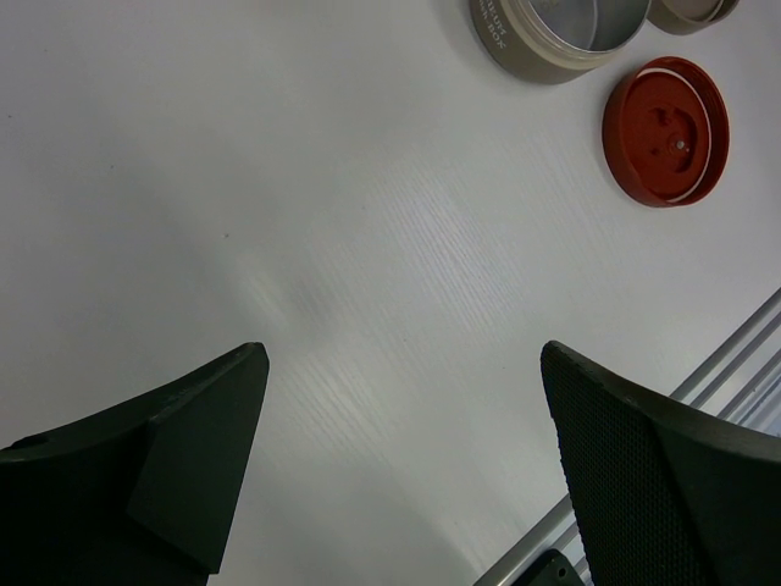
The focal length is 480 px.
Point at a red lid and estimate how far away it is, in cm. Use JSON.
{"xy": [665, 125], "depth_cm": 38.7}
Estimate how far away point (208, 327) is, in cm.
27.9
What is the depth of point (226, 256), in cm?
28.1
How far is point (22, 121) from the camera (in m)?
0.246
